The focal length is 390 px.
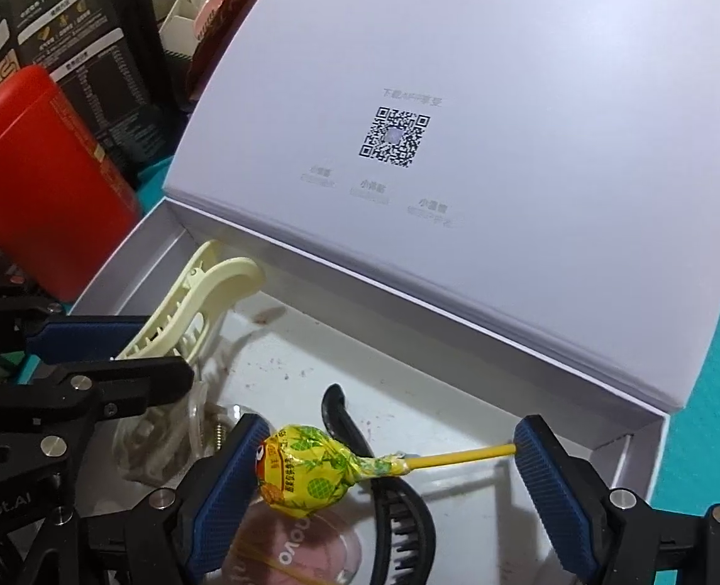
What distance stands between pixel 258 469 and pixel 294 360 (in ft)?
0.252

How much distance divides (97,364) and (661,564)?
16.0 centimetres

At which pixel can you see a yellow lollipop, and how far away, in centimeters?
[307,470], 9.1 centimeters

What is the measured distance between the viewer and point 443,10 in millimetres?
111

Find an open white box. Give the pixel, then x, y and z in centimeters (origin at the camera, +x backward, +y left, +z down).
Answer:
(646, 438), at (-8.4, -8.3, 4.2)

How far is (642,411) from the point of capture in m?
0.082

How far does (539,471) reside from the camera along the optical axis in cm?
8.5

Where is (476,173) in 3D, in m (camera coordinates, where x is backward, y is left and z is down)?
(-0.104, -0.033, -0.034)

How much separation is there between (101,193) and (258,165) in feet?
0.488

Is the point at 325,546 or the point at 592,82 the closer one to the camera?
the point at 592,82

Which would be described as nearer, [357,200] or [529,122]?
[529,122]

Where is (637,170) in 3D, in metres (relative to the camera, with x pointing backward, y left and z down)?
(-0.084, -0.076, -0.036)

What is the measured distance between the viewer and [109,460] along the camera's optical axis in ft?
0.515

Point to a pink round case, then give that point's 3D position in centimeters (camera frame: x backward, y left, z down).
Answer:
[294, 570], at (-11.0, 2.5, 9.8)

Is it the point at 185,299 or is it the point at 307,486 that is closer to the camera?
the point at 307,486

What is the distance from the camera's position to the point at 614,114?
8.6cm

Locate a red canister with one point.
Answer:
(30, 180)

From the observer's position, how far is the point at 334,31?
0.129m

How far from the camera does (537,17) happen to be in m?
0.096

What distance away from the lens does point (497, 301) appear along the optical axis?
0.328ft

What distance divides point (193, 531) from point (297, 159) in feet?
0.384
